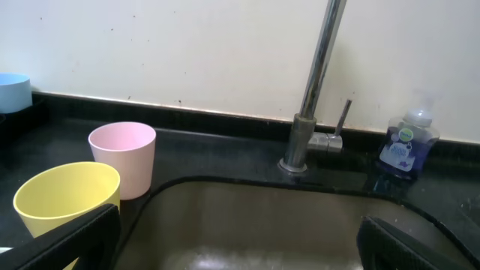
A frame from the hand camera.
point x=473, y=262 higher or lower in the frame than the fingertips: Lower.
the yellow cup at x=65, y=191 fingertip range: 234mm.
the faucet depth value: 415mm.
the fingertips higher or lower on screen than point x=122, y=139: Lower.
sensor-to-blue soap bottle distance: 427mm.
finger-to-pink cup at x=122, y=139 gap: 286mm.
